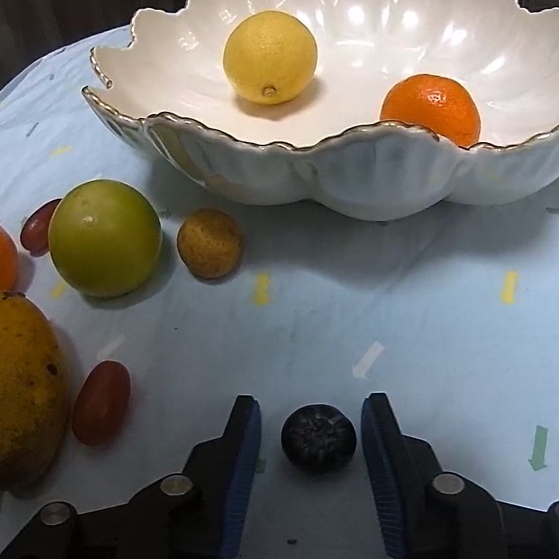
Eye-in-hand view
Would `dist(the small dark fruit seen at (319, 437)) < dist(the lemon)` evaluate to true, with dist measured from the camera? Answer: yes
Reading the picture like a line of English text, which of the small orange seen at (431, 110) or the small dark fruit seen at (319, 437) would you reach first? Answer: the small dark fruit
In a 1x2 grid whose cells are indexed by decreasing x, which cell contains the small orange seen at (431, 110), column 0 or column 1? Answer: column 0
